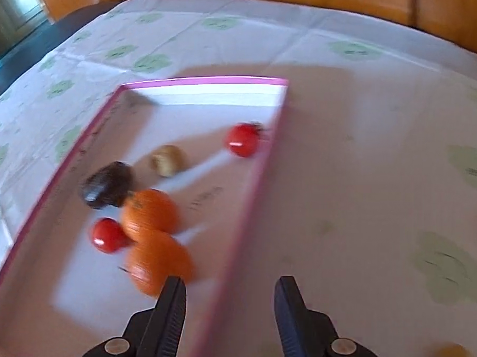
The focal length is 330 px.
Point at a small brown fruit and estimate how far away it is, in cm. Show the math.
Location: (168, 160)
Endpoints: (154, 170), (181, 151)
Span in the image = √((181 - 154)² + (170 - 151)²) = 33 px
Real span ≈ 2.7 cm
Depth = focal length · real span / span in the image = 330 · 2.7 / 33 = 27.0 cm
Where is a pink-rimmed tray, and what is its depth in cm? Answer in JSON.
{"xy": [258, 166], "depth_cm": 21.6}
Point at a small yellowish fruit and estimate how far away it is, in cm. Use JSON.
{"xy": [453, 355], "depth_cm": 13.2}
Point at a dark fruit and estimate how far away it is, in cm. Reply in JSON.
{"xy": [107, 184], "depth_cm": 24.1}
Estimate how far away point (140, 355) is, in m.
0.075
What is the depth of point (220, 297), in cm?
17.6
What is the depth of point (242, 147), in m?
0.249
